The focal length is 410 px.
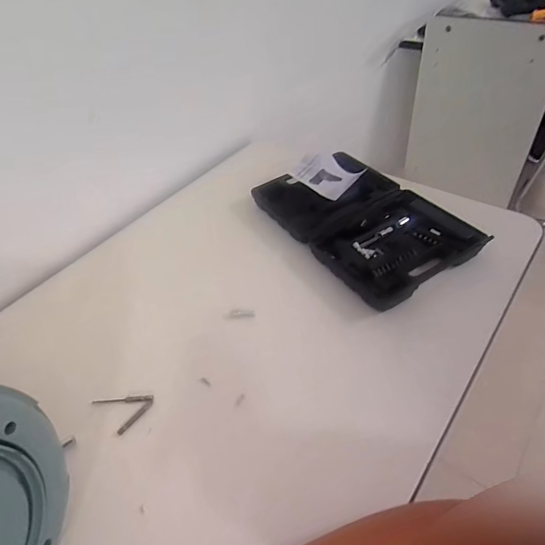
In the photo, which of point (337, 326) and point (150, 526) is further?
point (337, 326)

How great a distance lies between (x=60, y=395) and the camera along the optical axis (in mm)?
498

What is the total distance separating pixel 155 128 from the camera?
0.90 meters

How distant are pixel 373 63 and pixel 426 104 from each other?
0.22m

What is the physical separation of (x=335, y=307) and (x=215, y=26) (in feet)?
2.39

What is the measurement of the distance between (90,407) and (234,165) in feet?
1.91

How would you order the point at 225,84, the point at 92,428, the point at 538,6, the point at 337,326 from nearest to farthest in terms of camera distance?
1. the point at 92,428
2. the point at 337,326
3. the point at 225,84
4. the point at 538,6

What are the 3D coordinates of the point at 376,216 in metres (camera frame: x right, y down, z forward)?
(0.167, -0.090, 0.653)

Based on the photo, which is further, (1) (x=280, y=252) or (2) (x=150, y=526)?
(1) (x=280, y=252)

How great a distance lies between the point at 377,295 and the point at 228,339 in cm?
20.6

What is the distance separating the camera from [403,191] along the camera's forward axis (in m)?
0.67

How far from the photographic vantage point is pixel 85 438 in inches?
17.97

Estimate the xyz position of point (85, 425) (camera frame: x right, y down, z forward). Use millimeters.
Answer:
(-216, 176, 470)

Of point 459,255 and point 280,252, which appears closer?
point 459,255

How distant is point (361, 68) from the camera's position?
3.962 feet

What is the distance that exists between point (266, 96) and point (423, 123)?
1.918 ft

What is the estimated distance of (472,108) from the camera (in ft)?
4.11

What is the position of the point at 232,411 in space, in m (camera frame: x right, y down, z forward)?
(-0.046, 0.164, 0.479)

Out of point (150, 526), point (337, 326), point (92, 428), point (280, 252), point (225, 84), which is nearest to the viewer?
point (150, 526)

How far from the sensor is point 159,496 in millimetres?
418

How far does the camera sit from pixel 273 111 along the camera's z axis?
103.9 cm

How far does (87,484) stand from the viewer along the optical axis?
0.42 meters

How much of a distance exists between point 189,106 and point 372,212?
0.54m
